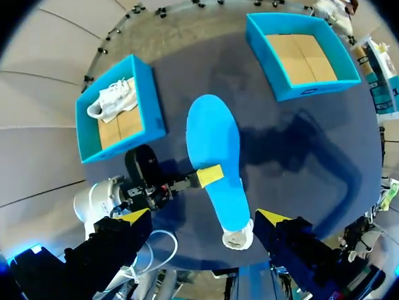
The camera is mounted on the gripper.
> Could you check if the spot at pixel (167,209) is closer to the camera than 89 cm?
yes
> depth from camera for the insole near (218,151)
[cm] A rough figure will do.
Depth: 23 cm.
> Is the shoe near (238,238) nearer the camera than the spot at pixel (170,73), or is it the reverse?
It's the shoe near (238,238).
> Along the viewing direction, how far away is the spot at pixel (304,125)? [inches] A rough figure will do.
16 in or so.
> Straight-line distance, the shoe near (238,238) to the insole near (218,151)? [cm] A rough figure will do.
That's roughly 30 cm.
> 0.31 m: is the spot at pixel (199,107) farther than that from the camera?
no
